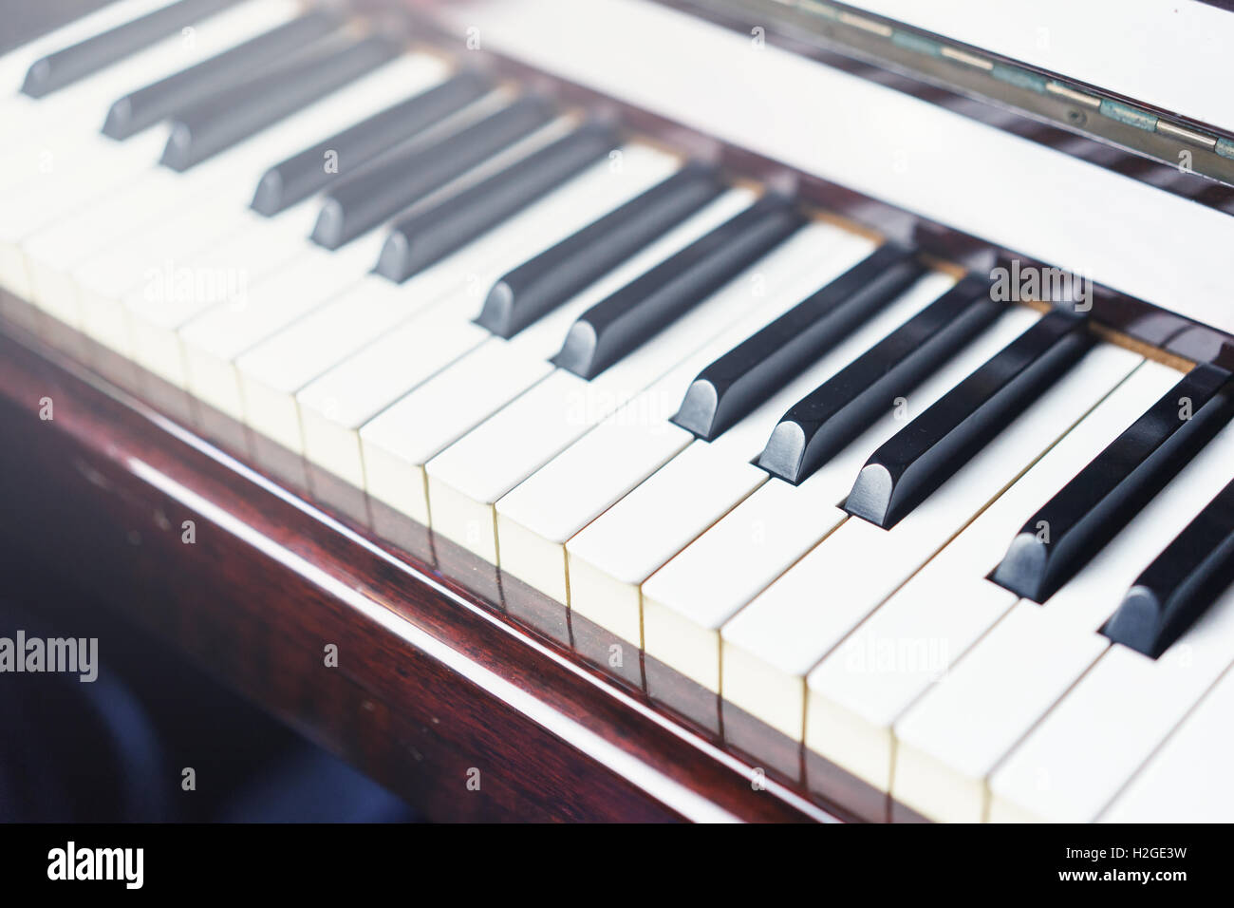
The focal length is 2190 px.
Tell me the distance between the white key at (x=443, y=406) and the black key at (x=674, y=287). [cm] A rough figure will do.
7 centimetres
